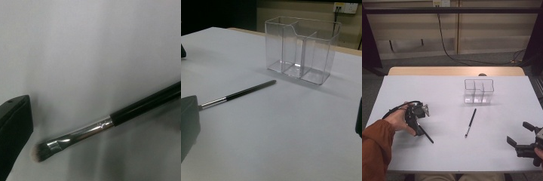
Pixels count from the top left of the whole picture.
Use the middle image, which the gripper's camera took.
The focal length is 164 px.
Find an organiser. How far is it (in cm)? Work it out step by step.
Pixel: (301, 48)
Endpoints: (293, 77), (304, 18)
Apparent span = √((304 - 293)² + (77 - 18)²) = 60 px
Real span ≈ 11.6 cm
Distance = focal length × real span / apparent span = 164 × 11.6 / 60 = 31.7 cm
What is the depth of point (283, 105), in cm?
26.2
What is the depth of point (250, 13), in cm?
137.6
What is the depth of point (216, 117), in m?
0.244
